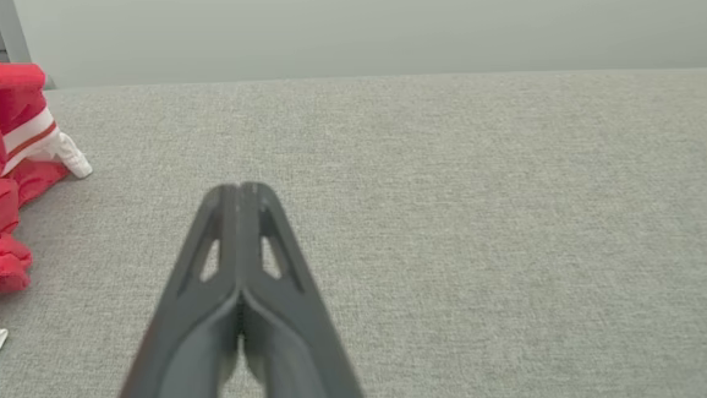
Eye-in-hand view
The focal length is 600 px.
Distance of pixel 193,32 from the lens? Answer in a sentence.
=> Its depth is about 25.9 in.
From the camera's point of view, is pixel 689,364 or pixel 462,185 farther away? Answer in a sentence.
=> Pixel 462,185 is more distant.
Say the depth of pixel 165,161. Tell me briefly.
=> 14.0 in from the camera.
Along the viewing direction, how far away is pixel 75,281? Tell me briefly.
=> 11.0 in or so.
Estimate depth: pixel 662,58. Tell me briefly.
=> Somewhere near 28.1 in.
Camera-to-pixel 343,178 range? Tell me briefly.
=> Looks like 13.9 in.
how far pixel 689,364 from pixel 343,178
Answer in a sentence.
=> I get 6.9 in.
